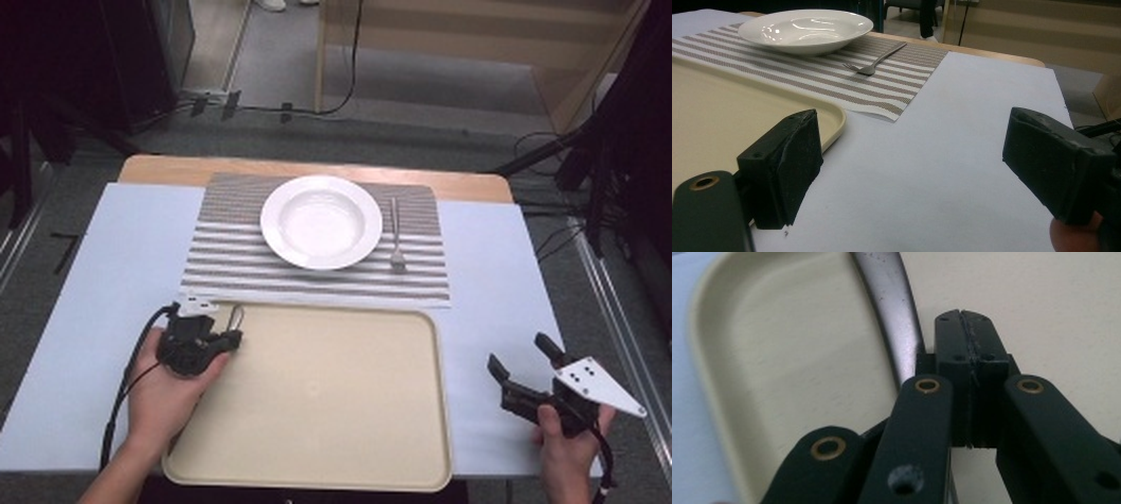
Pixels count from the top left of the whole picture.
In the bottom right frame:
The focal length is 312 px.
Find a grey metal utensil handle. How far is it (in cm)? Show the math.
Position in the image: (885, 291)
Edge pixels: (874, 310), (913, 296)
Size in the image = sqrt((913 - 874)**2 + (310 - 296)**2) = 41 px
Physical size ~ 1.6 cm
Distance = focal length * physical size / size in the image = 312 * 1.6 / 41 = 12.2 cm
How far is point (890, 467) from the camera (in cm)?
4.9
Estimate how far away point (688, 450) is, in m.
0.09
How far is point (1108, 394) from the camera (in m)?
0.12
